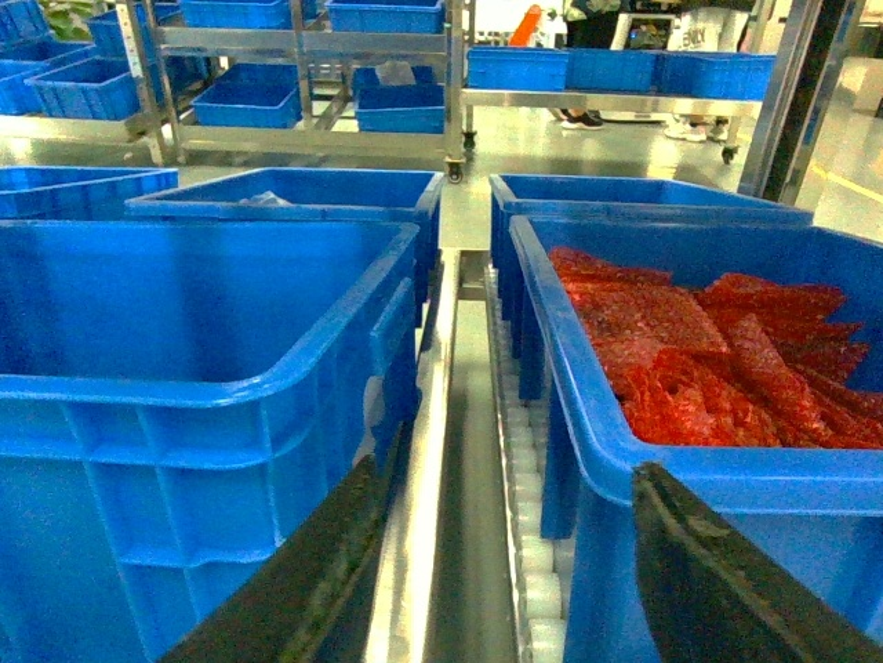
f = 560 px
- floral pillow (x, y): Not visible.
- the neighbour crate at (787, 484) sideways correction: Right: 9.5 cm.
